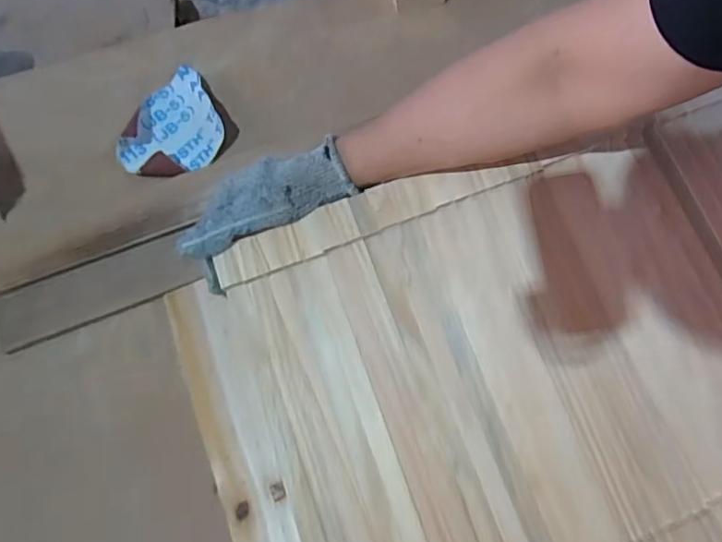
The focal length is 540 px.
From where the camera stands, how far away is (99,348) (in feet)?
1.640

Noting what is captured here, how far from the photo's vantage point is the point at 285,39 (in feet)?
1.820

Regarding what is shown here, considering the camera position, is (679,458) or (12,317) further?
(12,317)

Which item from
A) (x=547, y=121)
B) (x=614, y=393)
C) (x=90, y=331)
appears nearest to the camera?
(x=547, y=121)

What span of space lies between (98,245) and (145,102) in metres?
0.145

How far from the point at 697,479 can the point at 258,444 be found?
12.69 inches

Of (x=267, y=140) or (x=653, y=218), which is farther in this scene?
(x=267, y=140)

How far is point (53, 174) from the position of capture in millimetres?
547

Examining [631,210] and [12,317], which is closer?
[631,210]

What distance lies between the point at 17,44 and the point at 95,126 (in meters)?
0.569

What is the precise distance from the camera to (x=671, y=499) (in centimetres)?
36.8

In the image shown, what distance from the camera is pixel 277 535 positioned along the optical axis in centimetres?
44.2

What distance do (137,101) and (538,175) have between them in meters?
0.393

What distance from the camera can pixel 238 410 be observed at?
462 mm

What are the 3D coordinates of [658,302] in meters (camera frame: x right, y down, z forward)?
(0.224, 0.024, 0.385)

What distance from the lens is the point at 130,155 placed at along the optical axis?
1.761 ft

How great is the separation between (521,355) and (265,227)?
0.210 meters

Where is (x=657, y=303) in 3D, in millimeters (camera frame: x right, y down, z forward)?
(223, 25, 385)

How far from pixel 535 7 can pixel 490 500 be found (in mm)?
504

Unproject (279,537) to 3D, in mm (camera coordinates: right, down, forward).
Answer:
(-55, 191, 441)

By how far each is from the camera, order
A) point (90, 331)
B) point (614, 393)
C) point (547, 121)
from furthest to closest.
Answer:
point (90, 331), point (614, 393), point (547, 121)

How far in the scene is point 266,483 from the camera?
451mm

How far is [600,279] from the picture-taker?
15.53 inches
